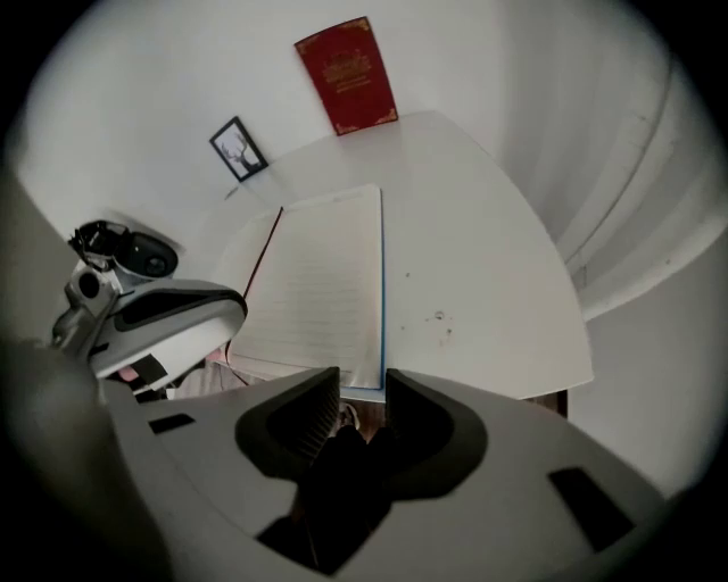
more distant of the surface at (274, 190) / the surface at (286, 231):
surface at (274, 190)
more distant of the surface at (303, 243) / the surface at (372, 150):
surface at (372, 150)
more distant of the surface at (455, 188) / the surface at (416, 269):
surface at (455, 188)
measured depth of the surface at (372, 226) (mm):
166
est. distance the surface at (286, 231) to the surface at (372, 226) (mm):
123
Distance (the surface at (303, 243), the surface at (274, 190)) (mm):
231
